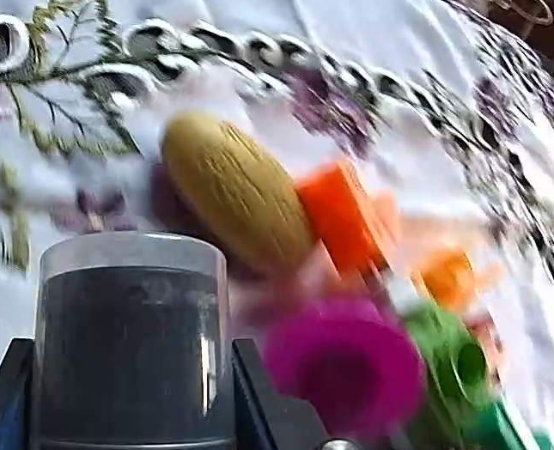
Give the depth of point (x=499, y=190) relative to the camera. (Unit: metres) 0.353 metres or so.
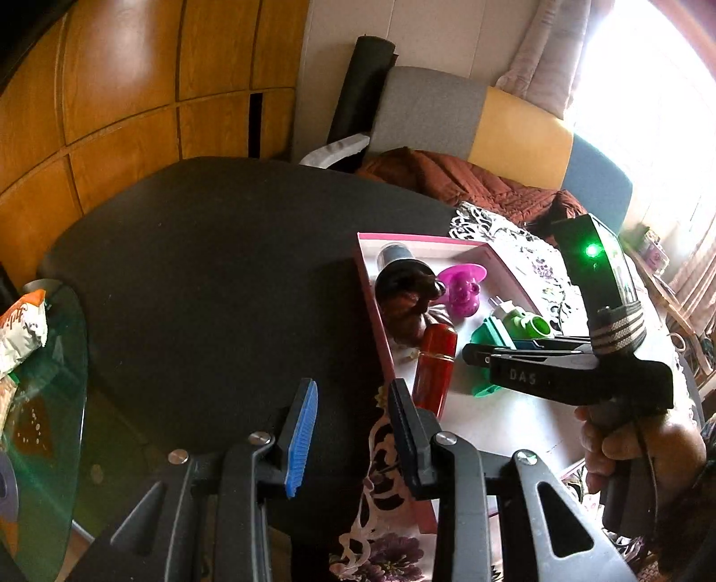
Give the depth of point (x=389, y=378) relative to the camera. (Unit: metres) 0.195 metres or so.
